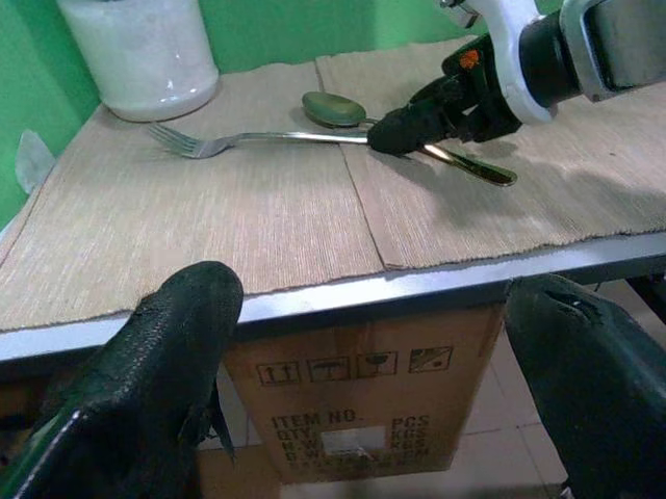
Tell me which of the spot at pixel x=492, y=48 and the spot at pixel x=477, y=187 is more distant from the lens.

The spot at pixel x=477, y=187.

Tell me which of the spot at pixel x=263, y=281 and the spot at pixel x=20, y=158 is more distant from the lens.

The spot at pixel x=20, y=158.

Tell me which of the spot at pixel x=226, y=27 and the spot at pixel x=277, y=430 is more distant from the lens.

The spot at pixel x=277, y=430.

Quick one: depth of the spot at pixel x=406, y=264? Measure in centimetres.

Approx. 24.4 cm.

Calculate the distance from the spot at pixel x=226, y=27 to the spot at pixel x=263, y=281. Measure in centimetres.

Approx. 33.1 cm.

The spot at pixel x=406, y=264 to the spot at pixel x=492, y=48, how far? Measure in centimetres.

Approx. 12.8 cm.

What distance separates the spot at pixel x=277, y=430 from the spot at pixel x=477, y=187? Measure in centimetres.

Approx. 49.9 cm.

